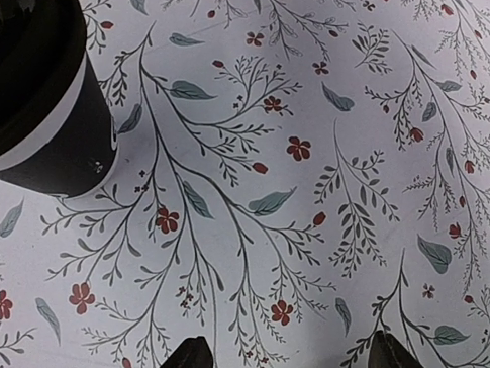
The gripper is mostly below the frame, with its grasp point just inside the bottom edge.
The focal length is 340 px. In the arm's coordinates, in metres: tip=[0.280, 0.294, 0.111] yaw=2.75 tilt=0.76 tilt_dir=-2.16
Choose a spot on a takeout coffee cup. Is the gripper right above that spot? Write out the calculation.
Takeout coffee cup: pixel (35, 122)
Spot straight below the gripper: (256, 317)
Error right in the picture ≈ -0.087 m
Error up in the picture ≈ 0.070 m
Picture right, in the arm's axes = (cos(yaw), sin(yaw)) = (cos(2.75), sin(2.75)) = (-0.924, 0.382)
Picture up, in the arm's axes = (-sin(yaw), cos(yaw)) = (-0.382, -0.924)
Move = error right * picture right + error up * picture up = -0.087 * (-0.924, 0.382) + 0.070 * (-0.382, -0.924) = (0.054, -0.098) m
Target = tip + move = (0.280, 0.294) + (0.054, -0.098) = (0.334, 0.196) m
Length of the move = sqrt(0.054^2 + (-0.098)^2) = 0.112 m
Lined up (within 0.02 m)? 0.112 >= 0.02, so no
